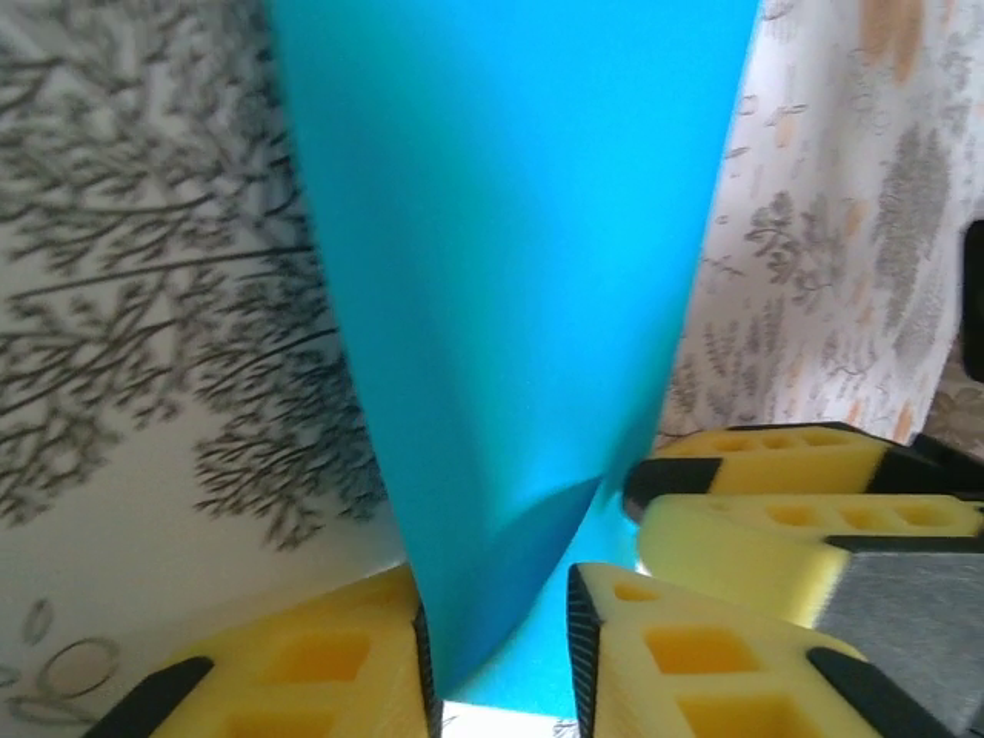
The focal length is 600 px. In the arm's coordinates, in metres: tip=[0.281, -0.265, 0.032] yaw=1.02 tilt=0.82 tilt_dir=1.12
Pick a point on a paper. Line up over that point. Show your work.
Paper: at (508, 277)
Where the gripper would land: (459, 557)
Error right in the picture ≈ 0.017 m
Error up in the picture ≈ 0.045 m
Picture right, in the arm's axes = (cos(yaw), sin(yaw)) = (cos(1.02), sin(1.02)) = (0.523, 0.852)
Picture up, in the arm's axes = (-sin(yaw), cos(yaw)) = (-0.852, 0.523)
Move = error right · picture right + error up · picture up = 0.017 · (0.523, 0.852) + 0.045 · (-0.852, 0.523) = (-0.029, 0.038) m
Goal = tip + move = (0.281, -0.265) + (-0.029, 0.038) = (0.252, -0.227) m
Length of the move = √((-0.029)² + 0.038²) = 0.048 m
Lined up before moving (within 0.02 m)? 0.048 ≥ 0.02, so no
